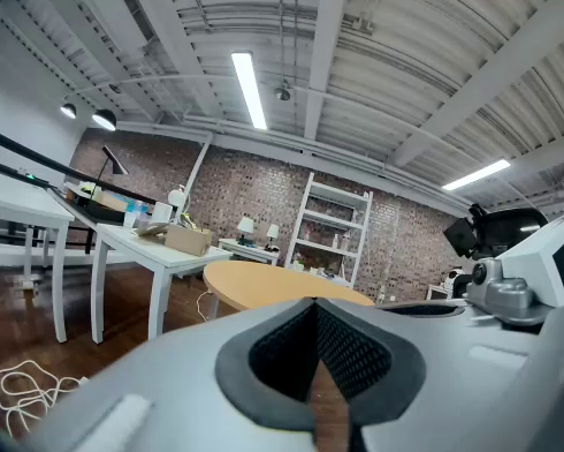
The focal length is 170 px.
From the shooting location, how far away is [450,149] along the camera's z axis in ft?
5.749

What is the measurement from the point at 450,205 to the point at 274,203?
3.769 meters

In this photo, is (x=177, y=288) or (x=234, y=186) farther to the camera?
(x=234, y=186)

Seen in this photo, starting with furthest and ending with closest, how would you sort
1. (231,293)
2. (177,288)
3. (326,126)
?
(326,126)
(177,288)
(231,293)

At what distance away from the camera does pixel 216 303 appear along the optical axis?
142.0cm

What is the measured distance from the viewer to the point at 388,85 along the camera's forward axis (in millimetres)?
1383

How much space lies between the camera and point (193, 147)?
321.1 centimetres

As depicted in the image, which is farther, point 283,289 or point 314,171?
point 314,171

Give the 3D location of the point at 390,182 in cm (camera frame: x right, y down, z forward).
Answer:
(207.3, -82.1, 284.8)

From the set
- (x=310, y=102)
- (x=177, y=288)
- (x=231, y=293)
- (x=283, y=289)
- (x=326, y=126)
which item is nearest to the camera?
(x=231, y=293)

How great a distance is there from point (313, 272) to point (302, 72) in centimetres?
260.7

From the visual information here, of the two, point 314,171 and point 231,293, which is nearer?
point 231,293

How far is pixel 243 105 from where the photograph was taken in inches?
104.03

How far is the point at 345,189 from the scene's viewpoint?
294.2 centimetres

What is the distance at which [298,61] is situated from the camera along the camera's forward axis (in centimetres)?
151.7

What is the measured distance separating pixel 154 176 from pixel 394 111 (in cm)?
441.0

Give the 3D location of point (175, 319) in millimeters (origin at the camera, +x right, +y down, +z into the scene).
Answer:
(-984, 853, 1403)

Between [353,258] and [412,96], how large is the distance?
2554 millimetres

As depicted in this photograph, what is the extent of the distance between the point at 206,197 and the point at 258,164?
1.126 metres

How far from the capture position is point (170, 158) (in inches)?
126.77

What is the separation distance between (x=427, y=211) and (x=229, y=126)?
417.6 centimetres

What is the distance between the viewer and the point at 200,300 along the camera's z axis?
6.416 feet

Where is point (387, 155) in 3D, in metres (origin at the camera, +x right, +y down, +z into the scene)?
(1.907, -1.300, 2.646)
